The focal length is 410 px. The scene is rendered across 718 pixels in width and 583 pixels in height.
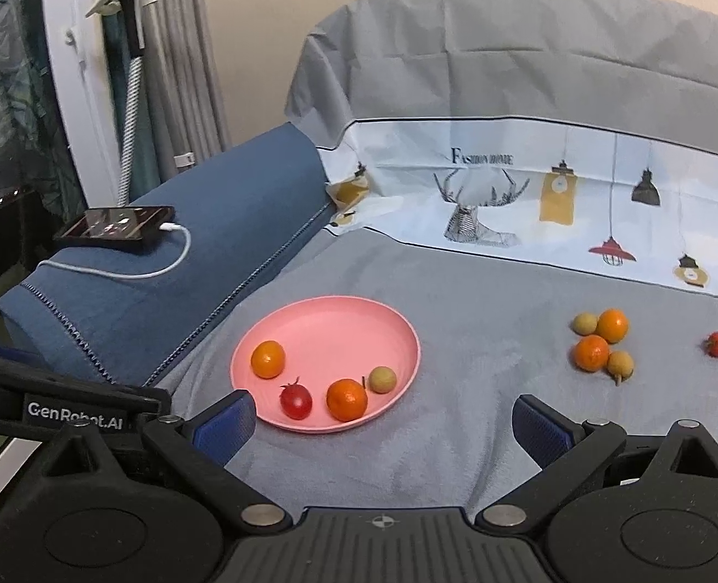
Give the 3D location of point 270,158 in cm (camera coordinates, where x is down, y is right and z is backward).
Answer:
(-20.7, -14.0, -61.3)

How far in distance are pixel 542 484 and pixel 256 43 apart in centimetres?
113.7

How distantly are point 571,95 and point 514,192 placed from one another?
20.0 centimetres

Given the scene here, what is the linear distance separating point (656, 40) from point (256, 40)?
0.92m

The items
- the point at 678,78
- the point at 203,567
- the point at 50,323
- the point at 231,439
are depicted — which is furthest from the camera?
the point at 678,78

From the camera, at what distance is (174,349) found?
412mm

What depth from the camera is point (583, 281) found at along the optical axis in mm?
497

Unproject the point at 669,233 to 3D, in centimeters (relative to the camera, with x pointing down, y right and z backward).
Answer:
(-10.0, 50.8, -53.1)

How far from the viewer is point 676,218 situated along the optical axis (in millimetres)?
538

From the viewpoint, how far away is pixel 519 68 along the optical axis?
570 mm

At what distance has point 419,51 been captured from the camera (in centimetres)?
63.2

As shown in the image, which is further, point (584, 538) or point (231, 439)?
point (231, 439)

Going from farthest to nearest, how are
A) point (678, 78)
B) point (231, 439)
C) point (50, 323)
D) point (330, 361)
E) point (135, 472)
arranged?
1. point (678, 78)
2. point (330, 361)
3. point (50, 323)
4. point (231, 439)
5. point (135, 472)

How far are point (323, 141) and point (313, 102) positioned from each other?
4.01 inches

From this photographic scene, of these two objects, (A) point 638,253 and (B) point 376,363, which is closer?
(B) point 376,363

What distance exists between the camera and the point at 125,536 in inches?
1.82

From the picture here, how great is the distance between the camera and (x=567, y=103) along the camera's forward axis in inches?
21.94

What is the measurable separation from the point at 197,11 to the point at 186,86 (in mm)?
227

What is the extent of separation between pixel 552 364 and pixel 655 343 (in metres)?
0.14

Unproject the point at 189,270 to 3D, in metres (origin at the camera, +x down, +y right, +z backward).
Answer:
(-0.024, -0.187, -0.425)

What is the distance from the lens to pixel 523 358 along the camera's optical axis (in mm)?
401

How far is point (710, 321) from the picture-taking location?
15.19 inches

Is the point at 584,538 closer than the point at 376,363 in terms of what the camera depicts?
Yes
